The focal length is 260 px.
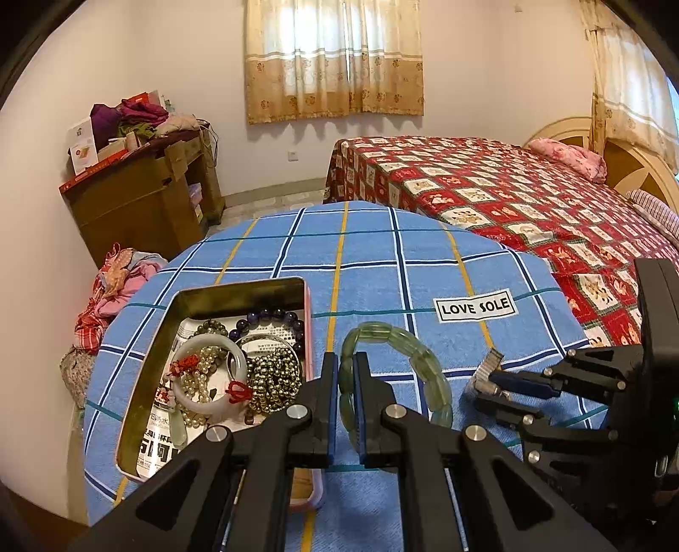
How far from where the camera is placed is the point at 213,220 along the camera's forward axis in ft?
6.006

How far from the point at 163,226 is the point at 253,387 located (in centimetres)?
113.4

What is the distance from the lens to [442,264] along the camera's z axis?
0.315 m

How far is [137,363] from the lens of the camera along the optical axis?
0.689ft

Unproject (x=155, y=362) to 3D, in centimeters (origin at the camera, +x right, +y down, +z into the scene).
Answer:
(-17.2, 6.4, 18.8)

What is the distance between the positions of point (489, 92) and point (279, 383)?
2998mm

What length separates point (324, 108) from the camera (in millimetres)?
1687

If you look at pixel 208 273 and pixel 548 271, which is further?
pixel 208 273

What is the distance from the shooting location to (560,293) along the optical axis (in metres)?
0.235

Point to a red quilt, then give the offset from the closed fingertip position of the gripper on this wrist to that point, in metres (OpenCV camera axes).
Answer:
[509,199], offset (0.406, -0.262, 0.382)

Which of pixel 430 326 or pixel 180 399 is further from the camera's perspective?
pixel 430 326

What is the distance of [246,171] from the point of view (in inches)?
77.03

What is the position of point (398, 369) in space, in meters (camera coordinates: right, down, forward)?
(0.048, 0.067, 0.218)

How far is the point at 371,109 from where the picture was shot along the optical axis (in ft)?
5.672

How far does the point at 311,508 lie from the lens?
108 mm

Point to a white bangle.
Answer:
(200, 384)

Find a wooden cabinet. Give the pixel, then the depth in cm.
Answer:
[140,204], 85.0 cm

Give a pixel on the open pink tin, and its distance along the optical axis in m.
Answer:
(237, 289), 0.250 m

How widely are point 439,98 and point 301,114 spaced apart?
127.4 centimetres

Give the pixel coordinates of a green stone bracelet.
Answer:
[407, 345]

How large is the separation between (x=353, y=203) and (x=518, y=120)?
2.574 m

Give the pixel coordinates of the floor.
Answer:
(274,204)

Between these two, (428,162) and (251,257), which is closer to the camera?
(251,257)
